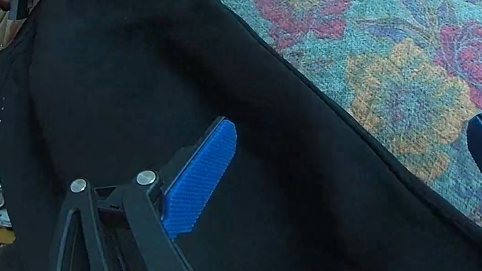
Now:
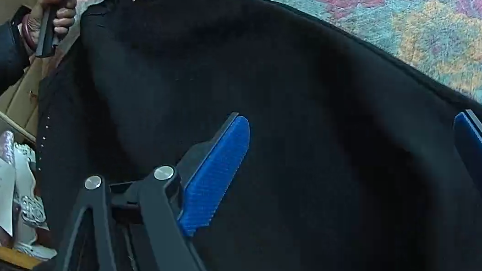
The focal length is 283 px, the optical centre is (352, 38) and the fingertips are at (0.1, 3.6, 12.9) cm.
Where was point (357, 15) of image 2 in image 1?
[304, 47]
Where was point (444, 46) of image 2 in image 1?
[408, 112]
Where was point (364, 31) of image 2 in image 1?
[310, 73]
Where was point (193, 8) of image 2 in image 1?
out of view
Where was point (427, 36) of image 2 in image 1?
[389, 95]
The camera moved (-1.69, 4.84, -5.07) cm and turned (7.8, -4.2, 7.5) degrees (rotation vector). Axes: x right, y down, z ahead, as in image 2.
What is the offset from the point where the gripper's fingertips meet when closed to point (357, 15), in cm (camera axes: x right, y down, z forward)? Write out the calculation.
Same point in image 1: (304, 47)
Lens distortion: small
Corrected for the turn = (304, 47) rotated by (-7.8, 4.2, -7.5) degrees = (329, 91)
Parallax in y = 91 − 15 = 76 px
Pixels from centre = 91 − 38 = 53 px
Depth = (focal length × move down − pixels from centre × move ahead) ÷ parallax = (283 × 4.84 − 53 × (-5.07)) ÷ 76 = (1369.72 − (-268.71)) ÷ 76 = 1638.43 ÷ 76 = 21.6 cm
Right of the camera = (x − centre x) × depth ÷ focal length = (357 − 352) × 21.6 ÷ 283 = 0.4 cm
Down from the camera = (y − centre y) × depth ÷ focal length = (15 − 38) × 21.6 ÷ 283 = -1.8 cm
From the fingertips = (right, down, depth) − fingertips = (0.4, -1.8, 21.6) − (0.1, 3.6, 12.9) = (0.3, -5.4, 8.7) cm
Would the fingertips close on that exact spot? no
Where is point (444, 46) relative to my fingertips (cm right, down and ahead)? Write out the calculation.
Same point in image 1: (408, 112)
Lens distortion: small
Corrected for the turn = (408, 112) rotated by (-7.8, 4.2, -7.5) degrees = (445, 147)
Parallax in y = 147 − 46 = 101 px
Pixels from centre = 147 − 38 = 109 px
Depth = (focal length × move down − pixels from centre × move ahead) ÷ parallax = (283 × 4.84 − 109 × (-5.07)) ÷ 101 = (1369.72 − (-552.63)) ÷ 101 = 1922.35 ÷ 101 = 19.0 cm
Right of the camera ≈ 6.4 cm
Down from the camera ≈ 0.5 cm
From the fingertips = (right, down, depth) − fingertips = (6.4, 0.5, 19.0) − (0.1, 3.6, 12.9) = (6.3, -3.1, 6.1) cm
Would the fingertips close on that exact spot? no
